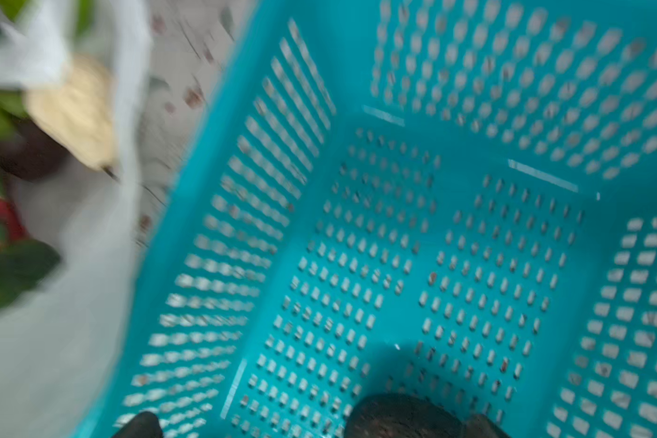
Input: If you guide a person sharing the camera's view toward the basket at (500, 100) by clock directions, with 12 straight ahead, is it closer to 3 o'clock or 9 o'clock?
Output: 3 o'clock.
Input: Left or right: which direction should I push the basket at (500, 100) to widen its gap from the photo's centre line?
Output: Right.
